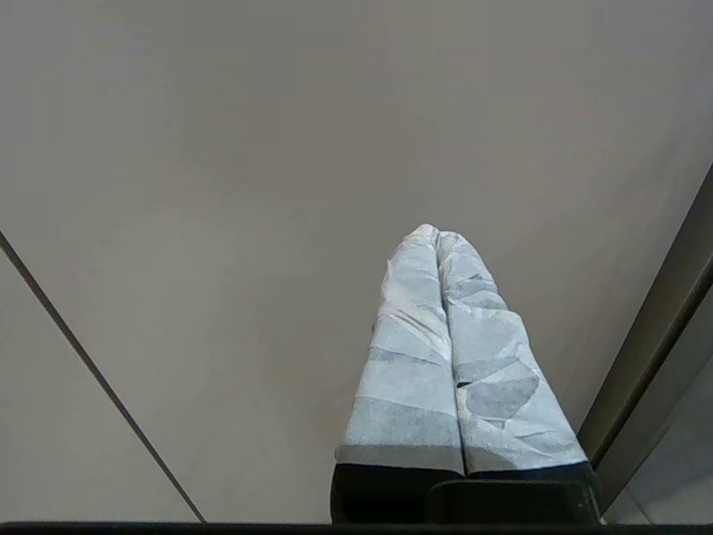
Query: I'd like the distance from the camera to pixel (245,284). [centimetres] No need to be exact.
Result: 33 cm
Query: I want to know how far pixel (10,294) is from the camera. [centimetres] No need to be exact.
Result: 28 cm
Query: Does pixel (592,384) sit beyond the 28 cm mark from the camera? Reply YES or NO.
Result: YES
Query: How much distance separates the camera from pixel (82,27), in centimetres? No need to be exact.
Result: 21 cm
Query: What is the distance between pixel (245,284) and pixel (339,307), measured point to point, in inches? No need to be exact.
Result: 3 in
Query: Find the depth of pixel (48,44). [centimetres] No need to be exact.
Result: 21 cm
